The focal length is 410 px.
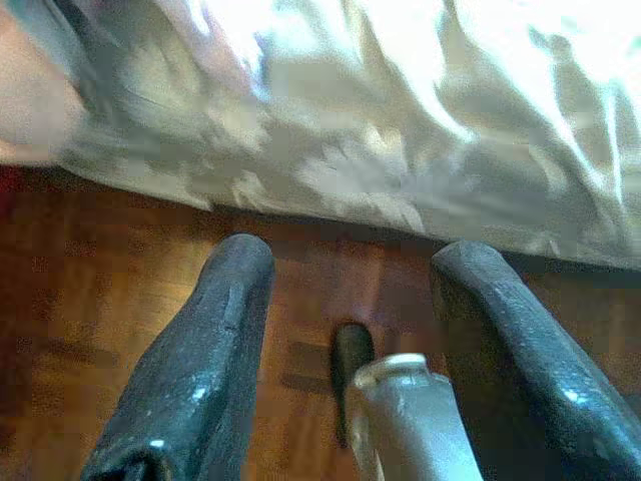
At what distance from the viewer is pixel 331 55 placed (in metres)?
0.253

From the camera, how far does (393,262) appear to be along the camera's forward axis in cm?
68.9

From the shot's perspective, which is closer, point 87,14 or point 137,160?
point 87,14

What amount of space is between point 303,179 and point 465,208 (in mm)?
142

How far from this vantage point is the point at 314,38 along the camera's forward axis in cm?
25.1

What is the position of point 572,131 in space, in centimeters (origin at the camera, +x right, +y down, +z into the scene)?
(16.4, -7.2, 26.2)

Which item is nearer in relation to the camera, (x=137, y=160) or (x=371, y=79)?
(x=371, y=79)

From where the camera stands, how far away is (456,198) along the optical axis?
0.334 metres

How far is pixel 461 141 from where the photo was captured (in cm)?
27.1

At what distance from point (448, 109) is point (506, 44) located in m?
0.051

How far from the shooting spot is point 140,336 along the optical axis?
25.57 inches

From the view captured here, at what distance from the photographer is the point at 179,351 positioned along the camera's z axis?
6.0 centimetres

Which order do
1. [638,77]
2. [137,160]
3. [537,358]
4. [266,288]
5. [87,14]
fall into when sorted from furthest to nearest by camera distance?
[137,160] > [638,77] > [87,14] > [266,288] > [537,358]

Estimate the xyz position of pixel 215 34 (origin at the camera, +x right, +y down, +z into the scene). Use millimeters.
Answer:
(-59, -114, 221)

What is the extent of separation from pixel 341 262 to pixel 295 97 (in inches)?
17.38

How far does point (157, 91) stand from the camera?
27.5 cm

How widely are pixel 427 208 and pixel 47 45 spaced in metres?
0.292
